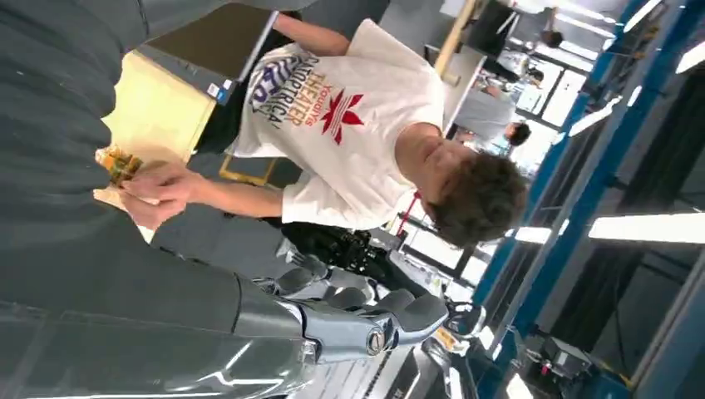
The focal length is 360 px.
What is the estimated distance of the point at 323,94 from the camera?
878 millimetres

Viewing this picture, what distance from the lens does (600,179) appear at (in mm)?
3778

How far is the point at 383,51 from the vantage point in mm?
870

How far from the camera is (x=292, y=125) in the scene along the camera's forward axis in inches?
35.23

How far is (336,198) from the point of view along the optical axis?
2.881 ft

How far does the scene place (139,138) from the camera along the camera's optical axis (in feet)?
1.697

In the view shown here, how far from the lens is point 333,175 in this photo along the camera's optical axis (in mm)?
867

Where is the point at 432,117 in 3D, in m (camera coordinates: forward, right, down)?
(0.829, 0.185, -0.195)

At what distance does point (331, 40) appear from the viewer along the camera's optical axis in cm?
89.9

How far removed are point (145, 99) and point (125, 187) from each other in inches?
5.30

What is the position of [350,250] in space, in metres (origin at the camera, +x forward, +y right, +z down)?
(2.082, -0.013, 0.279)

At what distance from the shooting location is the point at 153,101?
20.12 inches

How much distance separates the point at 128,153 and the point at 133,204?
7.8cm

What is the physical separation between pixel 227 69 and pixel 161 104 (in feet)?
1.029

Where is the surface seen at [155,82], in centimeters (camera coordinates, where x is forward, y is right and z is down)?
(49.8, -27.5, -16.7)

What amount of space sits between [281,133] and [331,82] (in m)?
0.177
